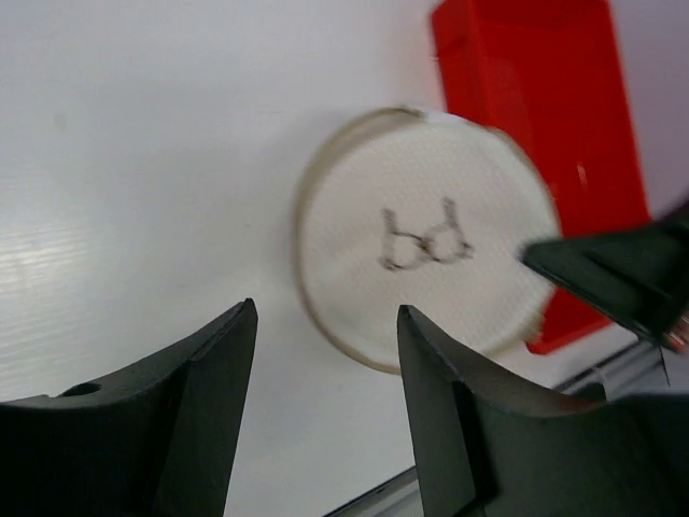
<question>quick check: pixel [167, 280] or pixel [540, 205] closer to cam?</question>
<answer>Pixel [540, 205].</answer>
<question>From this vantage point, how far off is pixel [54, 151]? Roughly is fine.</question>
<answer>31 cm.</answer>
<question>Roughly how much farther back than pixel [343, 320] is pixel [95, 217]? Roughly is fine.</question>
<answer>6 cm.</answer>
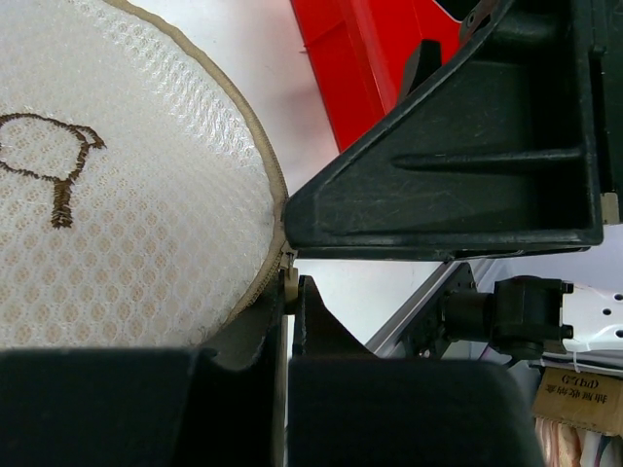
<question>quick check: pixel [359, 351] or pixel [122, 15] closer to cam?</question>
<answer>Pixel [359, 351].</answer>
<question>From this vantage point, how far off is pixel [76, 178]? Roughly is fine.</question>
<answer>11 cm.</answer>
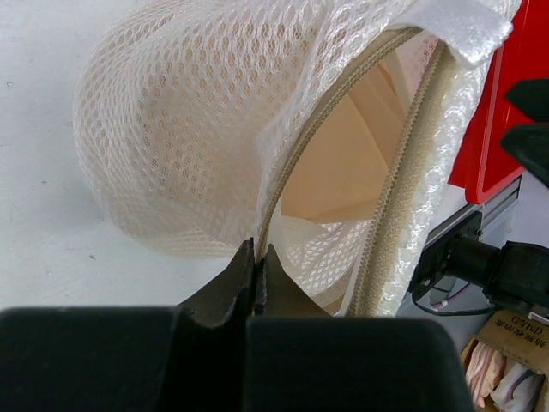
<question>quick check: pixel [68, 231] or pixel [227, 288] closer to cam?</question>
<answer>Pixel [227, 288].</answer>
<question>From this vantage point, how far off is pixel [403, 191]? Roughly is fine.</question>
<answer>9 cm.</answer>
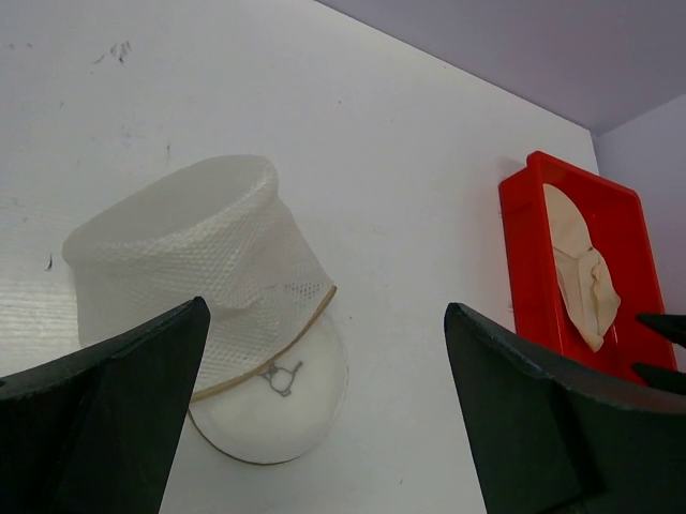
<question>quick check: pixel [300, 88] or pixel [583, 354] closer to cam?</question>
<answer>Pixel [300, 88].</answer>
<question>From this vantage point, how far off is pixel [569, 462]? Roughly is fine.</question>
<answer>7 cm.</answer>
